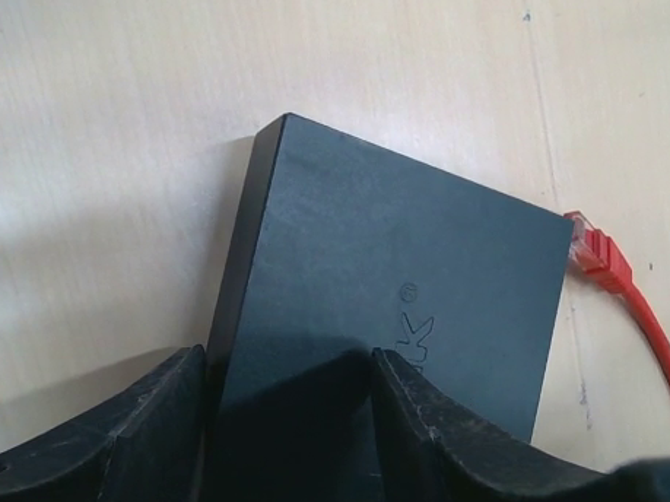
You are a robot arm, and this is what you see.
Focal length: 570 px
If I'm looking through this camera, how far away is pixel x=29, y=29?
Pixel x=29, y=29 sits about 137 mm away.
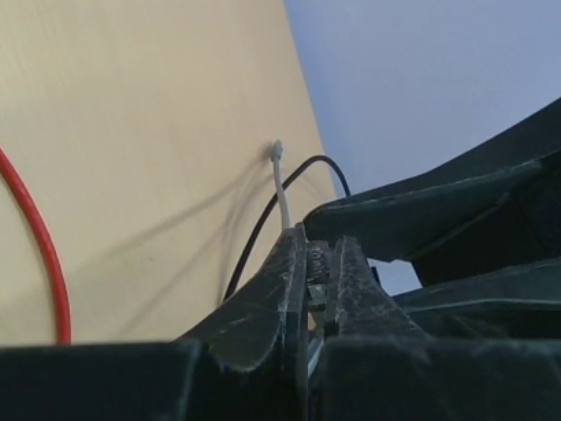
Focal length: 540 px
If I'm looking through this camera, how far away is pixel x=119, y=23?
Pixel x=119, y=23 sits about 398 mm away.
